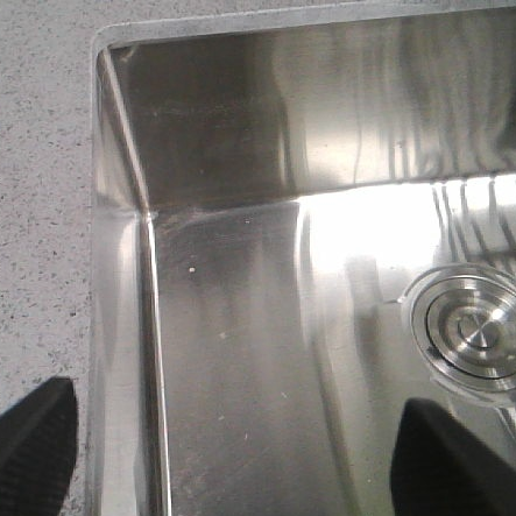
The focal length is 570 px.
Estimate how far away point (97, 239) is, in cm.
31.7
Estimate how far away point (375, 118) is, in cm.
51.2
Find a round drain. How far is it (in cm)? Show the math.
Location: (476, 329)
Endpoints: (447, 270), (507, 389)
Apparent span = √((507 - 447)² + (389 - 270)²) = 133 px
True span ≈ 11.6 cm
Distance = focal length × true span / apparent span = 570 × 11.6 / 133 = 49.7 cm
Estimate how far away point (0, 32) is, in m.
0.40
